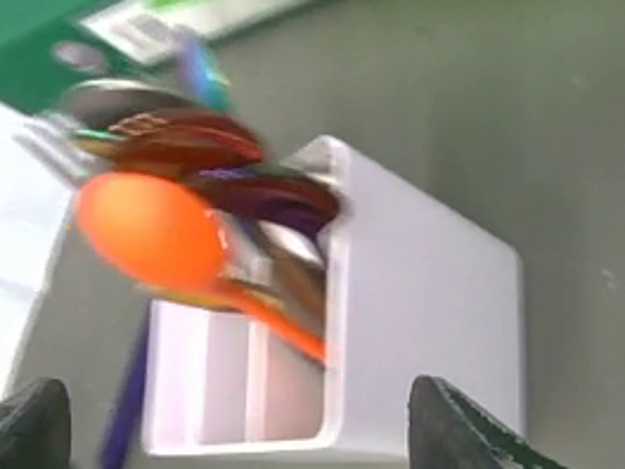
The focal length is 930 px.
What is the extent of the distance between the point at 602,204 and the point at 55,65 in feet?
1.10

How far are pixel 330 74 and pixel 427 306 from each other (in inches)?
7.84

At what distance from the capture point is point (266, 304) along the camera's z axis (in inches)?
11.31

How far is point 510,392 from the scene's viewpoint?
1.203 ft

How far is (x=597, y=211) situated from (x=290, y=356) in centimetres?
13.6

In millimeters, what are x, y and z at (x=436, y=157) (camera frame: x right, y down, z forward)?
(57, -35, 431)

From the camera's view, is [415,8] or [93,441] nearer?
[415,8]

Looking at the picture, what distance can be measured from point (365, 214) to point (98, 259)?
30.5 centimetres

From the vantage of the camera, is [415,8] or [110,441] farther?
[110,441]

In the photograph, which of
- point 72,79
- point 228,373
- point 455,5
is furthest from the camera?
point 72,79

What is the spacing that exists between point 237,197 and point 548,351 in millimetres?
180

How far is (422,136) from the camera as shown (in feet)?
1.44

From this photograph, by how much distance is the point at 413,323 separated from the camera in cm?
30.8

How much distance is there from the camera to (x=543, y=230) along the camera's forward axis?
0.39 m

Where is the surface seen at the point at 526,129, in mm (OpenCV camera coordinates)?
(92, -45, 408)

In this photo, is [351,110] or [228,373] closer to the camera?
[228,373]

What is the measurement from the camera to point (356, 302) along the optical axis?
0.927 ft

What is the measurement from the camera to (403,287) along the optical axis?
12.06 inches

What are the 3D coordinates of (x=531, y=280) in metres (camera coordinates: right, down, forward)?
(0.090, 0.019, 0.388)

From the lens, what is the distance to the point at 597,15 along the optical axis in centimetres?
40.1

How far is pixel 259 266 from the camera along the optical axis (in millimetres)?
276

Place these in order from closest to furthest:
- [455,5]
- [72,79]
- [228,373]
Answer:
[228,373], [455,5], [72,79]

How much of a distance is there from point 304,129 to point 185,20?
93 millimetres
